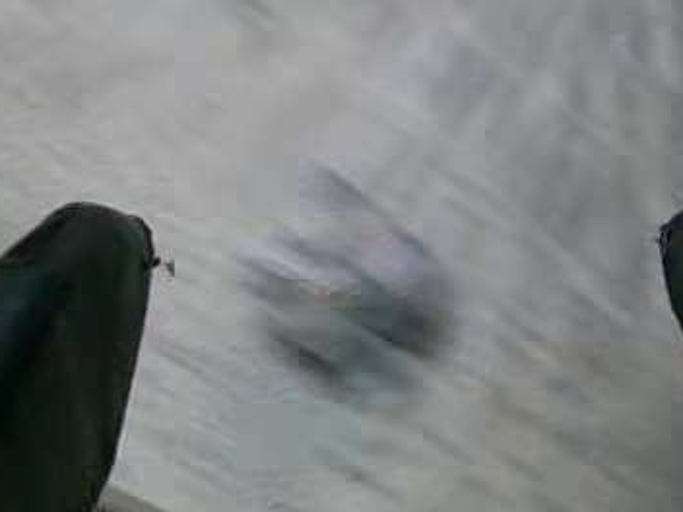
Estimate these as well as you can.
1. I want to know how far the small crumpled white paper ball at (346, 288) is from the camera.
Approx. 32.1 centimetres.
2. Of pixel (233, 4) and pixel (625, 152), is the latter farther from the camera?
No.
3. How far apart, point to point, are pixel (625, 152) and the small crumpled white paper ball at (346, 288)?
Approx. 23.9 centimetres.
4. How far into the scene is pixel (423, 383), counting from the camera?
Approx. 32.1 centimetres.
5. Need depth of pixel (406, 96) from the camera.
Approx. 50.6 centimetres.
6. Depth to pixel (422, 24), please.
Approx. 59.6 centimetres.
7. how far away is pixel (206, 80) from the camera in this shot
Approx. 50.7 centimetres.
8. what is distance of pixel (550, 45) to the camera
Approx. 58.2 centimetres.
